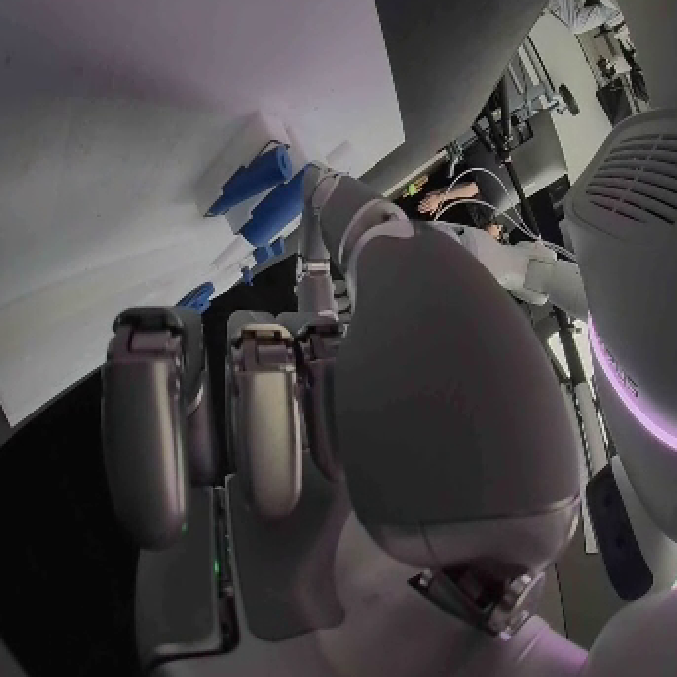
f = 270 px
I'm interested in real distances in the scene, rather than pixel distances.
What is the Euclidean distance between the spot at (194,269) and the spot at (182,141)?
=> 7 inches
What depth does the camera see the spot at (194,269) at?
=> 9 inches
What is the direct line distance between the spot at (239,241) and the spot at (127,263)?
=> 5 inches
